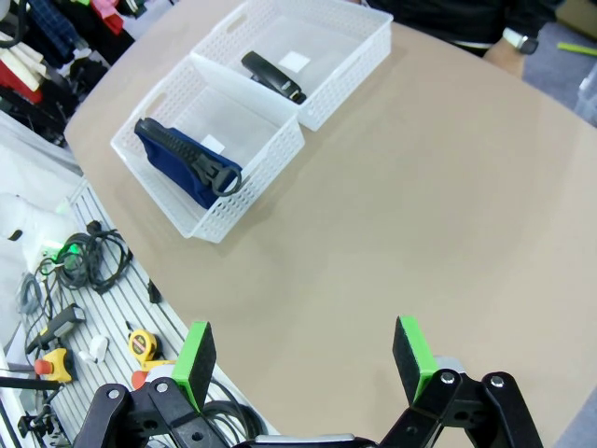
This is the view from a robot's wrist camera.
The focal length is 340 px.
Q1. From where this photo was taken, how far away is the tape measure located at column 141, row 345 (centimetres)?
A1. approximately 58.0 centimeters

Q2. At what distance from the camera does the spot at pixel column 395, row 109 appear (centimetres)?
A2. approximately 45.1 centimeters

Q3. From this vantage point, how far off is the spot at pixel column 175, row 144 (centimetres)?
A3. approximately 43.6 centimeters

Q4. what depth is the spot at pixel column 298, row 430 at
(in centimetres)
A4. approximately 36.1 centimeters

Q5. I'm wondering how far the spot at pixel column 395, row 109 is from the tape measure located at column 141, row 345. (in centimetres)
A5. approximately 60.5 centimeters

